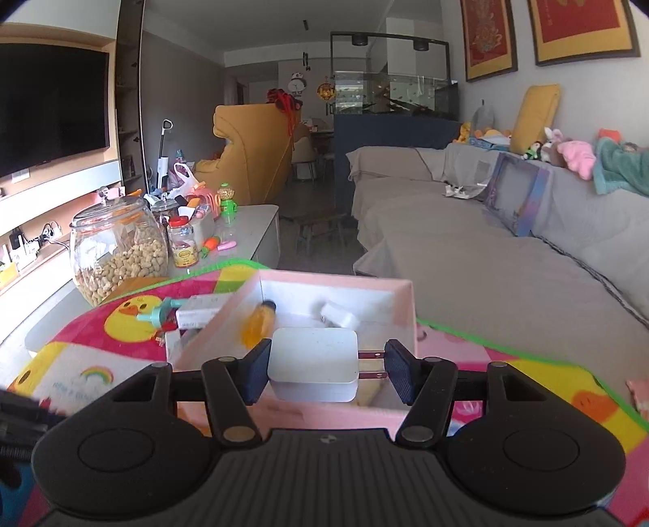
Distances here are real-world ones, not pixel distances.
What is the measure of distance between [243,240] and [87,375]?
79.2 cm

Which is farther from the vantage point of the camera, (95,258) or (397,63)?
(397,63)

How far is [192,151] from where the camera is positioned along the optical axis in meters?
3.580

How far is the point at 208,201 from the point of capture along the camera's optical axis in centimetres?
116.3

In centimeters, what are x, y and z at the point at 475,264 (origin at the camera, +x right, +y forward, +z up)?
(36.6, 68.7, 2.2)

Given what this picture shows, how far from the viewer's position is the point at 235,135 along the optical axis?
1730 mm

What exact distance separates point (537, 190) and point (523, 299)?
1.930 ft

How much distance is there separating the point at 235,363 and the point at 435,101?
104.84 inches

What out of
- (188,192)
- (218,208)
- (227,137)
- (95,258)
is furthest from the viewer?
(227,137)

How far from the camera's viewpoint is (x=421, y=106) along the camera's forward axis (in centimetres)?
209.0

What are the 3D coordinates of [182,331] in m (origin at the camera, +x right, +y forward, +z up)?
(-0.181, 0.341, -0.073)

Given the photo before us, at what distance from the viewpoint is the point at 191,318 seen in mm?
345

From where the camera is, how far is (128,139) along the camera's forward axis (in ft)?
7.473

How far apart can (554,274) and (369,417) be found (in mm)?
702

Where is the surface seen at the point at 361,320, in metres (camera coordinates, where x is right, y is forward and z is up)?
(0.041, 0.369, -0.058)

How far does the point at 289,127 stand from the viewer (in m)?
1.859

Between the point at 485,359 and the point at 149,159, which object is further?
the point at 149,159

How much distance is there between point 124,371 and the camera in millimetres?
286

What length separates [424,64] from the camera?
250.5 centimetres

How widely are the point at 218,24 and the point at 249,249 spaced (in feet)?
14.156

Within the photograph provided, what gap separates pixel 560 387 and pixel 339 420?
28.2 cm

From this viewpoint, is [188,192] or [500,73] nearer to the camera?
[188,192]

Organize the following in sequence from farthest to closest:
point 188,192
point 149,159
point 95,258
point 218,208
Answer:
point 149,159 → point 218,208 → point 188,192 → point 95,258
